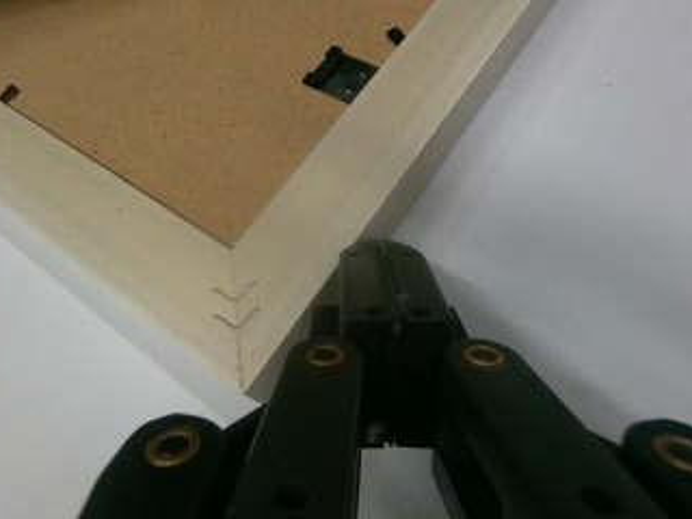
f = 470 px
1. Which is the more faraway one, point <420, 351> or point <418, 498>?
Point <418, 498>
2. What is the distance between the camera and point <632, 27>? (Unit: mm)
142 millimetres
3. Distance of point <617, 61> from the lens? (Unit: mm)
137 millimetres
